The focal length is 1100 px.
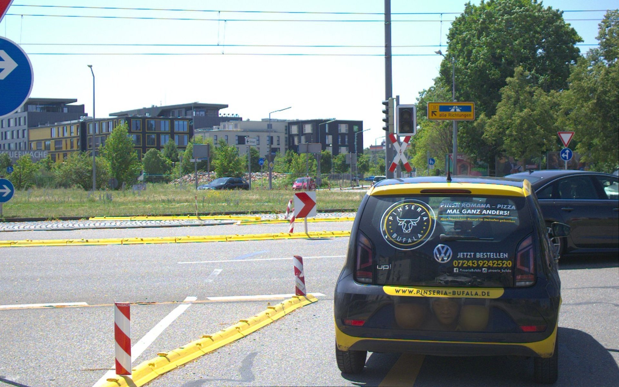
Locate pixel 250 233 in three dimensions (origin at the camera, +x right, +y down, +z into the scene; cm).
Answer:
(-122, 93, 2382)

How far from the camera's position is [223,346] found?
31.3 feet

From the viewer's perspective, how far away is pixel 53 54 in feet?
27.9

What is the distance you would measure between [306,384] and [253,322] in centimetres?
263

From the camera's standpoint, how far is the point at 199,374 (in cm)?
835

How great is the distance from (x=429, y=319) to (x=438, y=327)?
87mm

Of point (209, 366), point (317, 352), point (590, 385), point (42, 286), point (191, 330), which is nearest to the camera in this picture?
point (590, 385)

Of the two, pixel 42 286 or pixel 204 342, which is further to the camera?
pixel 42 286

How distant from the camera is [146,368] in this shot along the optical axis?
7998mm

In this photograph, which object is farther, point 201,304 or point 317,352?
point 201,304

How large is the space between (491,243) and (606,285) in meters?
7.73

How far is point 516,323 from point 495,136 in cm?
7108

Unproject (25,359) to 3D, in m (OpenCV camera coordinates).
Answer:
(-2.26, 1.35, 8.85)

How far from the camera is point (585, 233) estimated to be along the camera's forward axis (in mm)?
17014

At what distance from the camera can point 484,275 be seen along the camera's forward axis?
7425 millimetres

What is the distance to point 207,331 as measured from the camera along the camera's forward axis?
10634mm

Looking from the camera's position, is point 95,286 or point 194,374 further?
point 95,286

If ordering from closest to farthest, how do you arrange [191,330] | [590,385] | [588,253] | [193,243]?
[590,385] → [191,330] → [588,253] → [193,243]

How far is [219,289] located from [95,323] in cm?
304

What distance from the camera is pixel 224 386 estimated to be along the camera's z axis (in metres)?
7.79

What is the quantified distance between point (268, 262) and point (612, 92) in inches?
2094

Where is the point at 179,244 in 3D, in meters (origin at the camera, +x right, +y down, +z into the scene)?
(-2.43, 1.03, 20.91)

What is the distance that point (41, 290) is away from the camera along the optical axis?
13831mm
